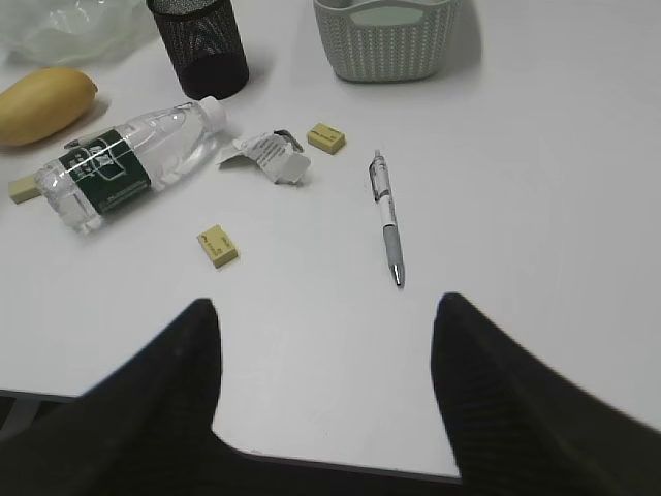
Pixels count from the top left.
**How far left or right should I steer the arm to line up with the eraser at x=219, y=246? Reply in plain English.**
Something like 3.3 in to the left.

**How far is it, along the gripper's heading, from the fingertips to the eraser at x=219, y=246? Reply in plain English.**
Approximately 10.9 in.

